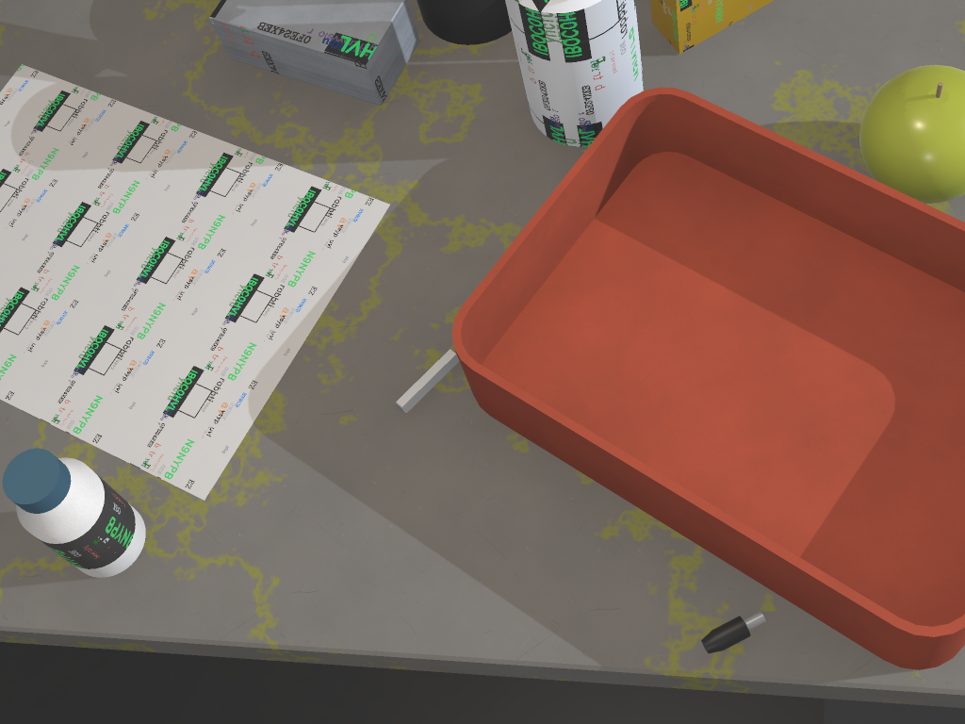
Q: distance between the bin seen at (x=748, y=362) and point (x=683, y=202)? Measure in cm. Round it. The 3D distance between the bin seen at (x=748, y=362) and point (x=683, y=202) comes to 11 centimeters.
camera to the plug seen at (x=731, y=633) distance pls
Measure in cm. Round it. From the lens, the plug seen at (x=731, y=633) is about 68 centimeters away.
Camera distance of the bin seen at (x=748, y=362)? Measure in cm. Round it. The estimated depth of the bin seen at (x=748, y=362) from the camera is 75 centimeters.
